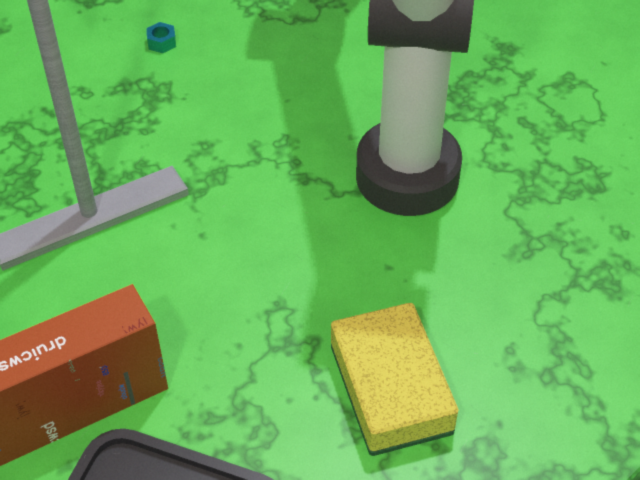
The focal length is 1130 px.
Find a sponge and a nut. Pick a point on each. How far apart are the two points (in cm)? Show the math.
Sponge: at (393, 379), depth: about 78.0 cm
Nut: at (161, 37), depth: about 106.0 cm
Difference across the image: about 34.8 cm
Depth difference = 106.0 - 78.0 = 28.0 cm
Distance = sqrt(difference across the image^2 + depth difference^2) = sqrt(34.8^2 + 28.0^2) = 44.7 cm
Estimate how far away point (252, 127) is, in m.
0.984
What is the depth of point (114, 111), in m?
0.997
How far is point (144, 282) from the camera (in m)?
0.876
